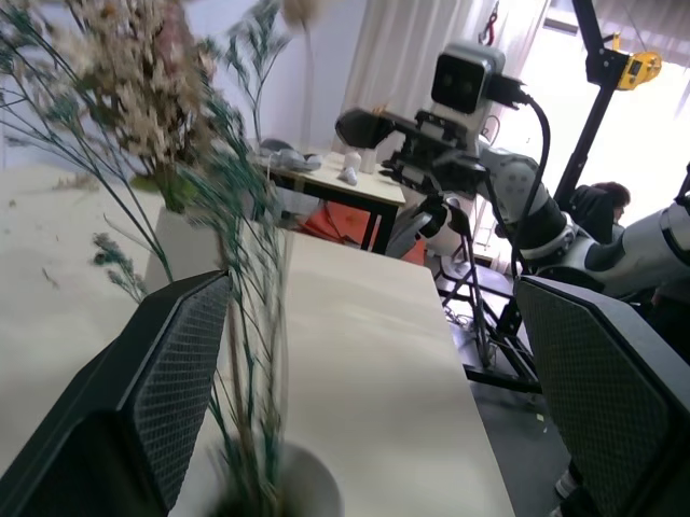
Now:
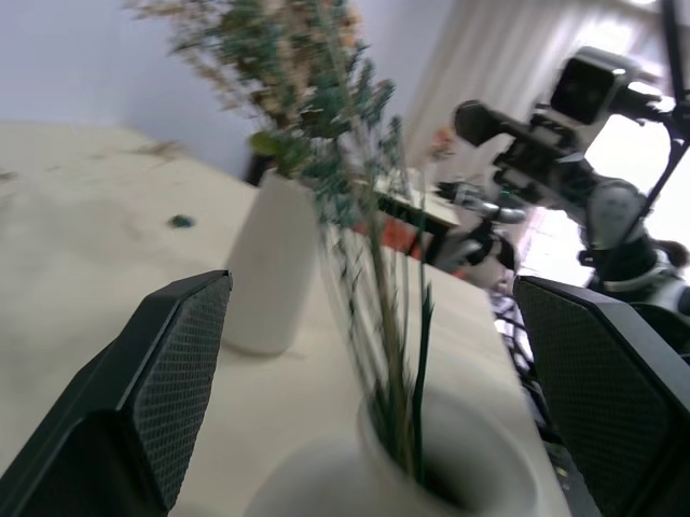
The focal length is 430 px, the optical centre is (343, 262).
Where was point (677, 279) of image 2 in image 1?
[584, 237]
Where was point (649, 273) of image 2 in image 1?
[559, 236]
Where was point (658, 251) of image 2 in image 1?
[564, 214]
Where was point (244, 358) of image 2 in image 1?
hidden
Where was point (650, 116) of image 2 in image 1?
[518, 98]
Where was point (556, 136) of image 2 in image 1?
[440, 129]
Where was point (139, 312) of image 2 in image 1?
on the gripper
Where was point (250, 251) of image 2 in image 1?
hidden
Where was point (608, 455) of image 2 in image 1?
on the gripper
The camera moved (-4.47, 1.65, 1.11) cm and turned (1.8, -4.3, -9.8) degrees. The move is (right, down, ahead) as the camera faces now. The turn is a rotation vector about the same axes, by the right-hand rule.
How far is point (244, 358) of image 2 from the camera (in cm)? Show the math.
In image 1: hidden, so can't triangulate
Depth by eye ≈ 34.7 cm
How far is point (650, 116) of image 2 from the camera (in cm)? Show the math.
In image 1: (518, 98)
Lens distortion: small
Without the rotation = (518, 98) rotated by (-1.8, 4.3, 9.8) degrees = (580, 143)
Disparity in x = 580 - 650 = -70 px
Pixels from centre = 580 - 343 = 237 px
Depth = (focal length · move right - pixels from centre · move ahead) / disparity = (430 · (-4.47) - 237 · 1.11) / (-70) = (-1922.1 - 263.07) / (-70) = -2185.17 / (-70) = 31.2 cm
